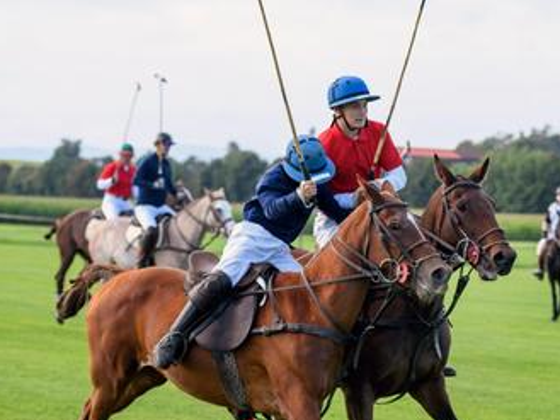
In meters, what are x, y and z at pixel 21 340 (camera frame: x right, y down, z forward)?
(-4.26, 2.17, 21.19)

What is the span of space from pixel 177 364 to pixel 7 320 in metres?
15.7

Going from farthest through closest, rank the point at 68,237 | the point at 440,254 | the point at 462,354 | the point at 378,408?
the point at 68,237 > the point at 462,354 > the point at 378,408 > the point at 440,254

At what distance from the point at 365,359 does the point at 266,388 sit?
83 cm

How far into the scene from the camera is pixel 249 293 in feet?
30.2

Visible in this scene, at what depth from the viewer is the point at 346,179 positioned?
32.9ft

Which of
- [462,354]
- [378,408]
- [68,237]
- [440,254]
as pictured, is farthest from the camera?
[68,237]

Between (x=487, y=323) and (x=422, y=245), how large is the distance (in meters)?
19.8

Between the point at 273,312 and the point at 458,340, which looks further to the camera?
the point at 458,340

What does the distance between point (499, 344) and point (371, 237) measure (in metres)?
15.1

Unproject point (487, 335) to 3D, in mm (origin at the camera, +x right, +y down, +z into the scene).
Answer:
(4108, 2497, 24732)

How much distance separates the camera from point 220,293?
362 inches

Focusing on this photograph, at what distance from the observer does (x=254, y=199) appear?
9537 millimetres

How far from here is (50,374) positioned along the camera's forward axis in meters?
17.3

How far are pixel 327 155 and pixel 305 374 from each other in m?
2.07

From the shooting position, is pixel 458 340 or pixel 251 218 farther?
pixel 458 340

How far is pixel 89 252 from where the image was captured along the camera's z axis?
86.1ft

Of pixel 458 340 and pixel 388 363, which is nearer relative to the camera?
pixel 388 363

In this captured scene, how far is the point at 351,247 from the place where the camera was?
8704 millimetres

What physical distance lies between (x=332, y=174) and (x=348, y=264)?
3.25ft

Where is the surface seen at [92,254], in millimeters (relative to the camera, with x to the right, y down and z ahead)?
(-3663, 871, 25102)

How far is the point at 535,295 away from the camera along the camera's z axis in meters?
38.8

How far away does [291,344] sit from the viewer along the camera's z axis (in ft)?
28.3
